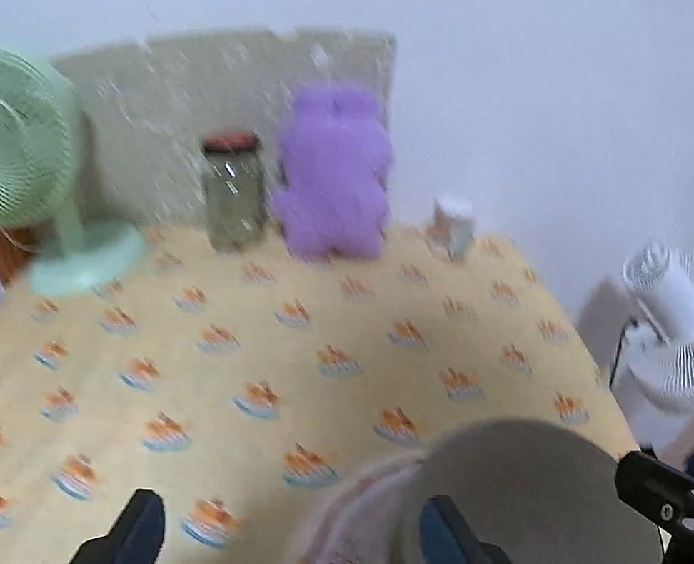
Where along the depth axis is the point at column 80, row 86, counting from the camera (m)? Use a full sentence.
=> In this image, the depth of the point at column 80, row 86 is roughly 0.478 m.
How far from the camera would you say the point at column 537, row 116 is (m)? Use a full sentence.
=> The z-distance from the camera to the point at column 537, row 116 is 0.573 m.
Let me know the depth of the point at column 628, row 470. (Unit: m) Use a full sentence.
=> The z-distance from the camera to the point at column 628, row 470 is 0.134 m.
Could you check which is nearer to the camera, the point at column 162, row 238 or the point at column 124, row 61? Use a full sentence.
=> In the depth comparison of the point at column 162, row 238 and the point at column 124, row 61, the closer one is the point at column 124, row 61.
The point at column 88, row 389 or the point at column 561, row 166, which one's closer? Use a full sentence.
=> The point at column 561, row 166 and the point at column 88, row 389 differ in depth, and the closer of them is the point at column 88, row 389.
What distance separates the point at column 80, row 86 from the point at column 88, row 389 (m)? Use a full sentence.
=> A string stretched from the point at column 80, row 86 to the point at column 88, row 389 would measure 0.416 m.
